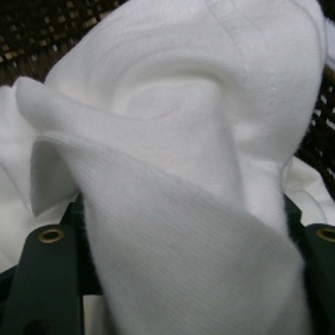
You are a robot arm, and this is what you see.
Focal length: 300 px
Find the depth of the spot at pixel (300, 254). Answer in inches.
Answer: 3 in.
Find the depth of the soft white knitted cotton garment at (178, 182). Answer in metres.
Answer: About 0.07 m.
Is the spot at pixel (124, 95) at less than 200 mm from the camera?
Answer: yes
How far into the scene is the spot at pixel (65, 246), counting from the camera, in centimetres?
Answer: About 7 cm from the camera.
